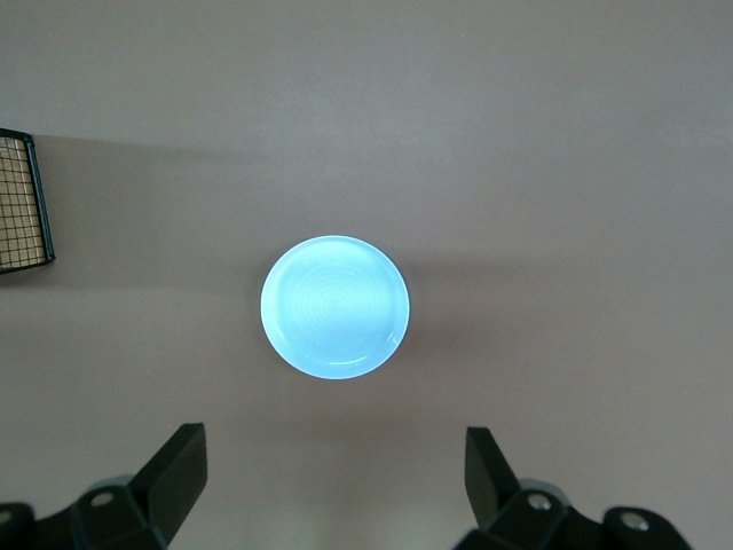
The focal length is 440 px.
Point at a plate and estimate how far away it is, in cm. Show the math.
Location: (335, 306)
Edges: (261, 307), (409, 307)
Size in pixels = 409 - 261 = 148 px
Actual size: about 18.3 cm
Distance = focal length * actual size / size in pixels = 440 * 18.3 / 148 = 54.4 cm
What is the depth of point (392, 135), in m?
0.524
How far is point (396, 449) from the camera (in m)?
0.602
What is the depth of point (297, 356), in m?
0.569
